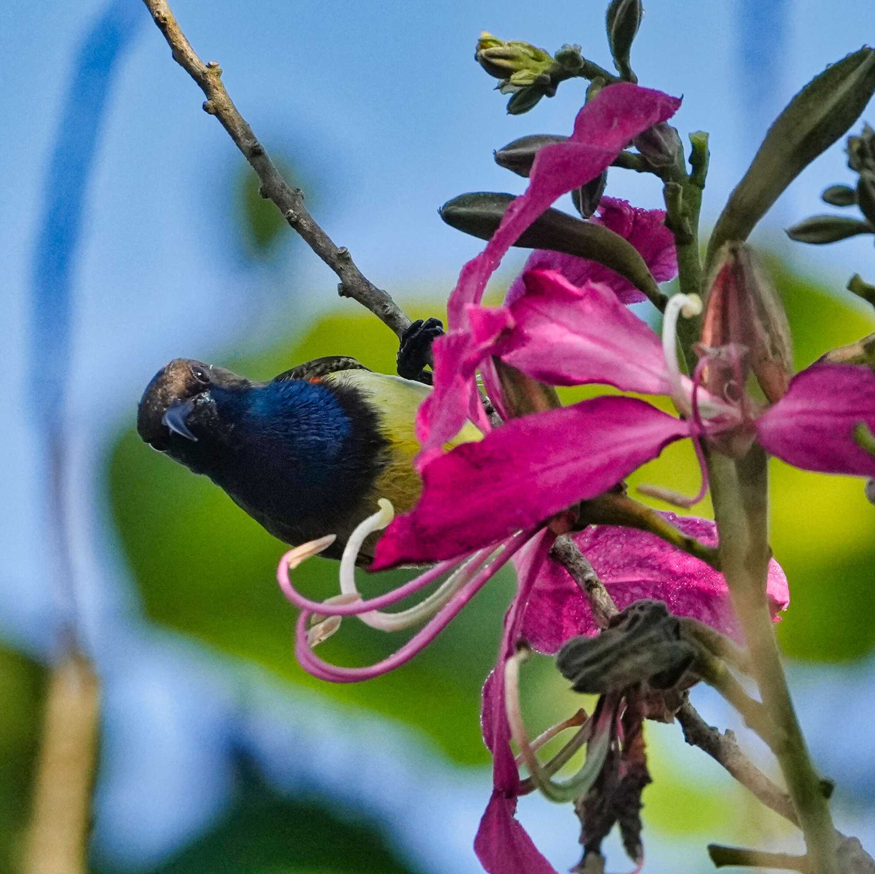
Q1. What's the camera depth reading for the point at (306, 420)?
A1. I'd say 282 millimeters.

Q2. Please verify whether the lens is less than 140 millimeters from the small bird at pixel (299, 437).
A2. Nope.

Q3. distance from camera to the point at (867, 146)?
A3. 107 millimeters, roughly.

